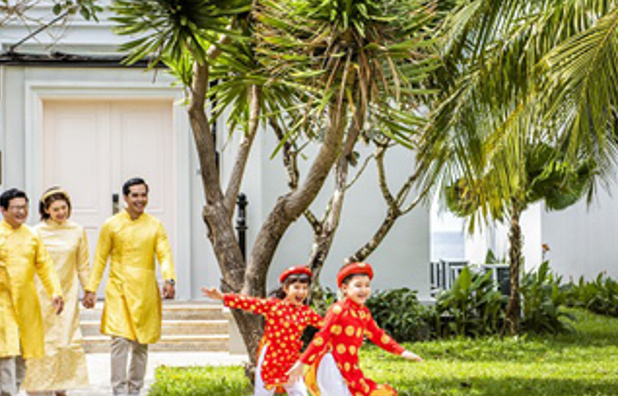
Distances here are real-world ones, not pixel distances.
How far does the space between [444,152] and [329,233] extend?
9.67ft

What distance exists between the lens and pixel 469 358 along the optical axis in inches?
568

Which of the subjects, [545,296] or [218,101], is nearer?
[218,101]

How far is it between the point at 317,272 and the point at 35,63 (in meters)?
4.59

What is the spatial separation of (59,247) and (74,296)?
476mm

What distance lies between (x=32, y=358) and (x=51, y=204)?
1.28 m

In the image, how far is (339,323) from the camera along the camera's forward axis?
788cm

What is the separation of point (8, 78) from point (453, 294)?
627 cm

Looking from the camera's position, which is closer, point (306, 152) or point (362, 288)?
point (362, 288)

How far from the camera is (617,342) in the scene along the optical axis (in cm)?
1626

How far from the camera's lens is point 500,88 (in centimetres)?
1110

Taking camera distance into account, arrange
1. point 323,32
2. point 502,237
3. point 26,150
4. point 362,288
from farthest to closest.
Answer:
1. point 502,237
2. point 26,150
3. point 323,32
4. point 362,288

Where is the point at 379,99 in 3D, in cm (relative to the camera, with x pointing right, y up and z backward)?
(56, 77, -1037)

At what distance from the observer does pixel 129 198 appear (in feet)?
34.6

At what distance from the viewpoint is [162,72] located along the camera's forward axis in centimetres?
1705

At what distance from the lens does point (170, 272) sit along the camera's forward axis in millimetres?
10113

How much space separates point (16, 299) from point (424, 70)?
3.67m

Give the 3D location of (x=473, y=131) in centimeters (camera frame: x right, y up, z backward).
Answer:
(140, 57, -1117)

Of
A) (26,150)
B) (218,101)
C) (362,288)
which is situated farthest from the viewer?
(26,150)

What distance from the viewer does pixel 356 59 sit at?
1027cm

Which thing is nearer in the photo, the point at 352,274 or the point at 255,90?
the point at 352,274

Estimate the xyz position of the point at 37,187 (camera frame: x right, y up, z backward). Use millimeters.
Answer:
(-3433, 133, -16745)

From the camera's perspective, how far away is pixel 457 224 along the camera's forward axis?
1322 inches
